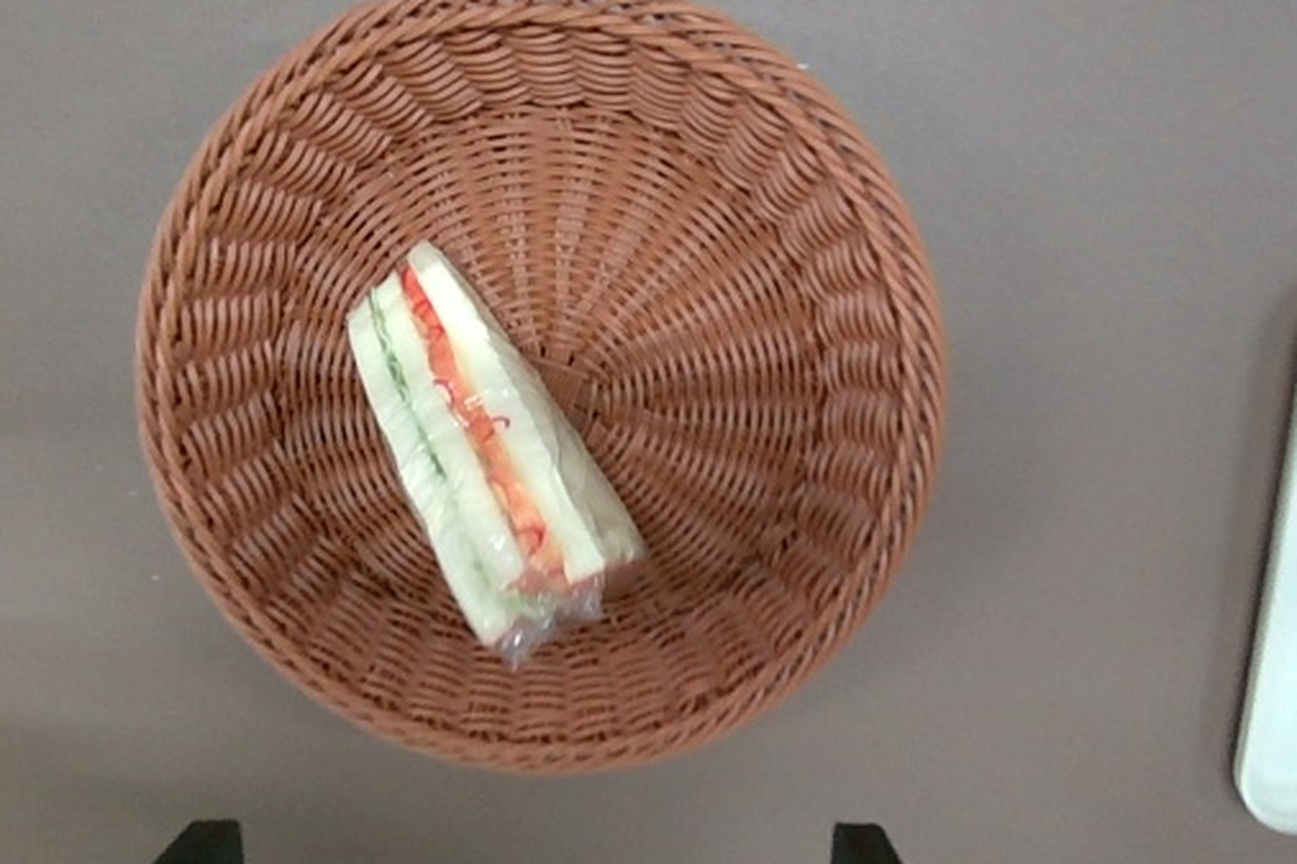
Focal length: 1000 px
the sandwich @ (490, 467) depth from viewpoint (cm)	31.9
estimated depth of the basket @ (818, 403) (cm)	40.3
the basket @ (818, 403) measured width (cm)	28.8
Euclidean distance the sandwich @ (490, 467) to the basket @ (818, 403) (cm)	15.1
